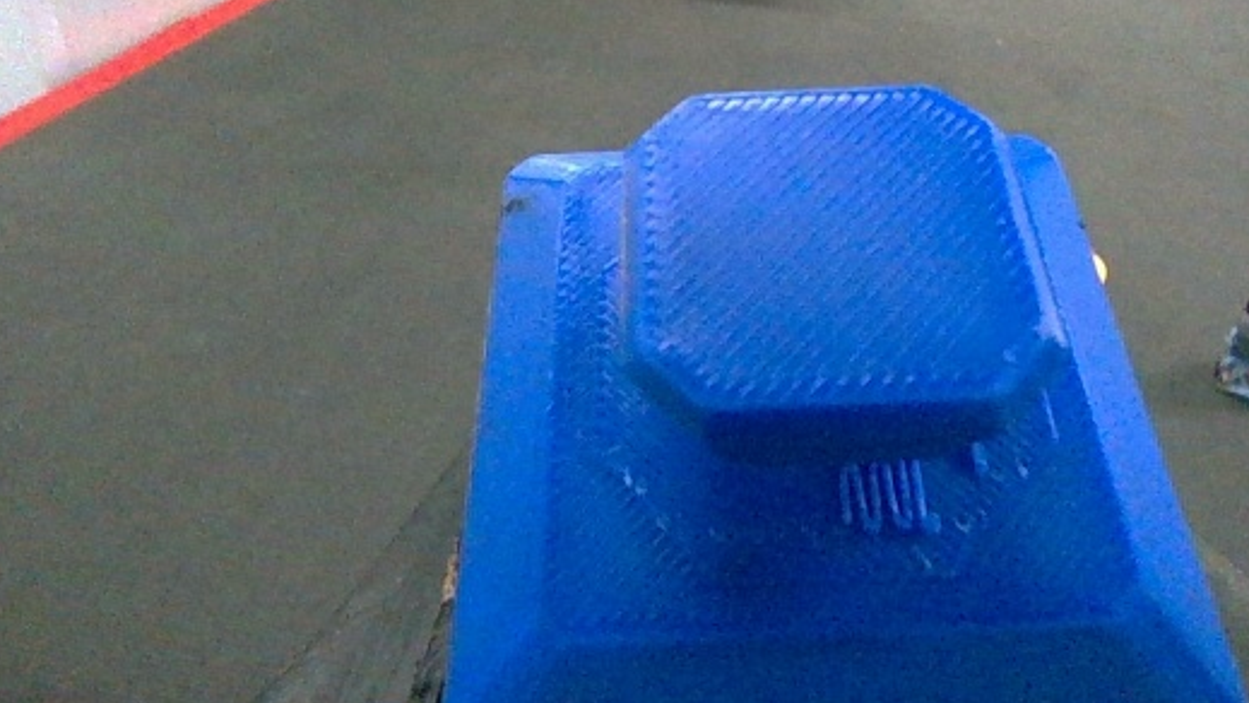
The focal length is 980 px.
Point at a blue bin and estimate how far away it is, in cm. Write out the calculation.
Pixel: (824, 499)
Endpoints: (480, 426), (1149, 426)
Span in pixels = 1149 - 480 = 669 px
Physical span ≈ 4.6 cm
Depth = focal length × physical span / span in pixels = 980 × 4.6 / 669 = 6.7 cm
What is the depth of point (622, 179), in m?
0.075
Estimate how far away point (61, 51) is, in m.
0.839
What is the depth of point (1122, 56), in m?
1.066
